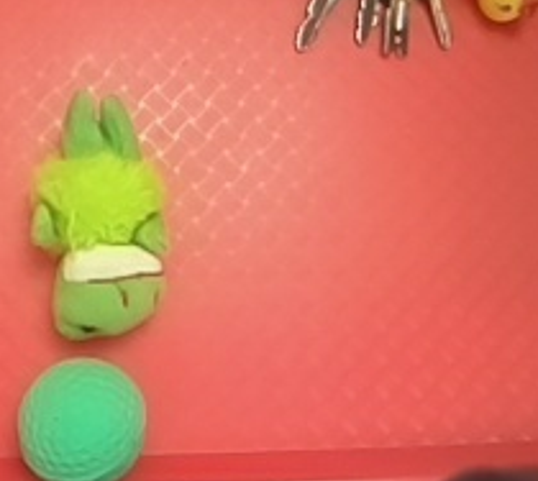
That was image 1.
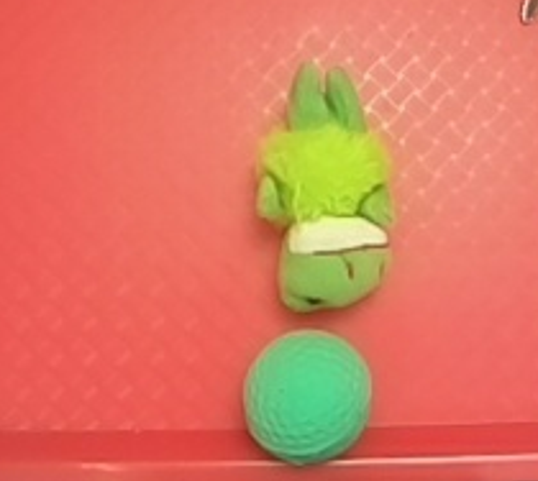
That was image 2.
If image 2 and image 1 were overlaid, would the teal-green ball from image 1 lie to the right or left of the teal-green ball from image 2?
left
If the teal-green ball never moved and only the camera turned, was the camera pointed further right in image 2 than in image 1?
no
